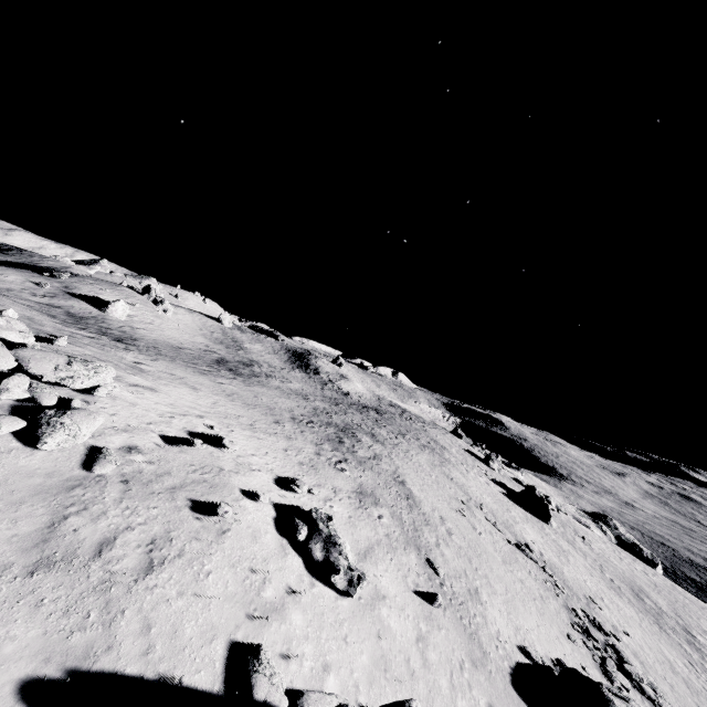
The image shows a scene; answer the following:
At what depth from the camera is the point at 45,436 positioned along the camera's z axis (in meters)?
9.52

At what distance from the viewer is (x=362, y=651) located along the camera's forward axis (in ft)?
33.0

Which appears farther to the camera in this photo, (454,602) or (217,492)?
(454,602)

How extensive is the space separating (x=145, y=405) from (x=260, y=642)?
385 inches

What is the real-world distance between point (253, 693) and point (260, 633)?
1.38m

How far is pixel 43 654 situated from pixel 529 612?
22.6 m

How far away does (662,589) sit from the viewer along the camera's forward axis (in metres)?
42.2

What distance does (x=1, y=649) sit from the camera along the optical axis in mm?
5836

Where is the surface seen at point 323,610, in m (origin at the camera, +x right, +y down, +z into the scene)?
(-0.88, 7.48, 10.29)

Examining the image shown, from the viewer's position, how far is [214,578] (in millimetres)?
8945

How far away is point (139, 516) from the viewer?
9.27 metres

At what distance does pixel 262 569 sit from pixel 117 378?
1069 cm

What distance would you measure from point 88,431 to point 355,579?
31.1 ft

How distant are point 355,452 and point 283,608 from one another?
1879 centimetres

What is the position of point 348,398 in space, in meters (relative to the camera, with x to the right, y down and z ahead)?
(-0.91, 8.23, 65.00)

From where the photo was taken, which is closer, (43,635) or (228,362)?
(43,635)

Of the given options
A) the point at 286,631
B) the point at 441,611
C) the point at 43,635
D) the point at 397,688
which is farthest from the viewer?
the point at 441,611

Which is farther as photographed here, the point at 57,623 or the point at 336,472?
the point at 336,472

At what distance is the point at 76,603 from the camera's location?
6.91 metres

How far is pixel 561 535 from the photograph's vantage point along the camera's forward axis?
4112 centimetres

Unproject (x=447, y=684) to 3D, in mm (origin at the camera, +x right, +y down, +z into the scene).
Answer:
(3016, 10566, 11289)

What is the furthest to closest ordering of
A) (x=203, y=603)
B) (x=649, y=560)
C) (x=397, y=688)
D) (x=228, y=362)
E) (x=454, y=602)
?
1. (x=649, y=560)
2. (x=228, y=362)
3. (x=454, y=602)
4. (x=397, y=688)
5. (x=203, y=603)

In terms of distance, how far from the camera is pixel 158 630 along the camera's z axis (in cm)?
727
